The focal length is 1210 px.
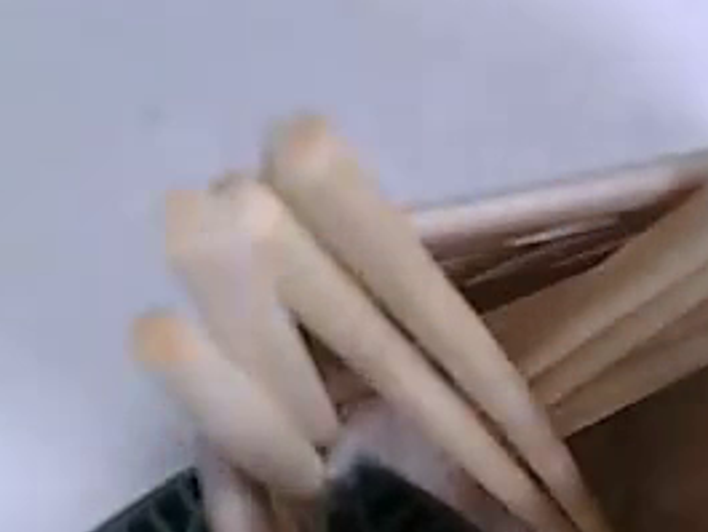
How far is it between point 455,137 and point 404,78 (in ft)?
0.058

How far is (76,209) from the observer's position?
0.277 meters

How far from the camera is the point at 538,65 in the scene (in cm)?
27.7

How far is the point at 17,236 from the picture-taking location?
0.277 meters

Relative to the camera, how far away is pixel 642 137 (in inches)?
10.94

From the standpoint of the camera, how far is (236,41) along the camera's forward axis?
277mm

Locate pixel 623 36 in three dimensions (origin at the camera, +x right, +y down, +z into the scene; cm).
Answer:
(6.1, -5.2, 27.7)

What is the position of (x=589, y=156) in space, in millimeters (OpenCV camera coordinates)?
(53, -25, 278)

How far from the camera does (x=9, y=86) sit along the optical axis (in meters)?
0.276

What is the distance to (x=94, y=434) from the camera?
0.277m

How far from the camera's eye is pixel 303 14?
0.277m

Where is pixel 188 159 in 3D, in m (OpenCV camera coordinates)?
(-0.038, -0.025, 0.277)

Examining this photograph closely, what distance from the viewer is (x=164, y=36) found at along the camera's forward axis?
0.277 meters

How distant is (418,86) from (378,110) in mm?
11
